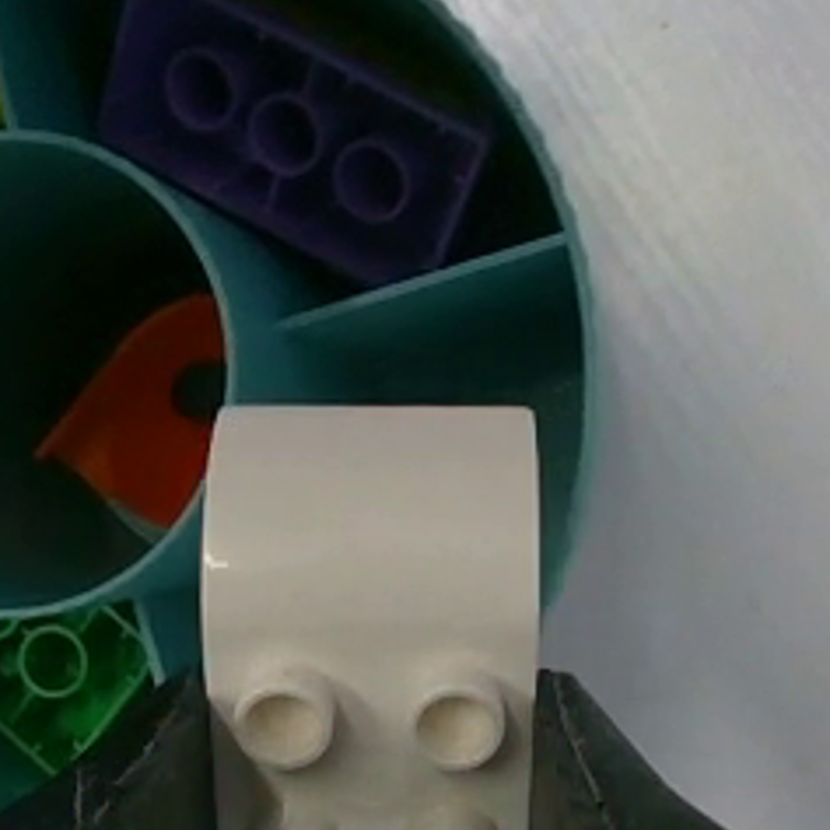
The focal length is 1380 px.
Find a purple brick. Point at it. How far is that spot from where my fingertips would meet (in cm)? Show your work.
Where the fingertips would meet: at (374, 700), depth ≈ 14.9 cm
Purple brick: at (260, 117), depth ≈ 21.8 cm
Ahead = object depth - fingertip depth = 21.8 - 14.9 = 6.9 cm
Right of the fingertips ≈ -2.1 cm
Down from the fingertips ≈ -8.3 cm
Distance = √(ahead² + right² + down²) = √(6.9² + (-2.1)² + (-8.3)²) = 11.0 cm
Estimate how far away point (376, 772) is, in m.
0.132
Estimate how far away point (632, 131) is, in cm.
27.7
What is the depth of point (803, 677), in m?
0.275
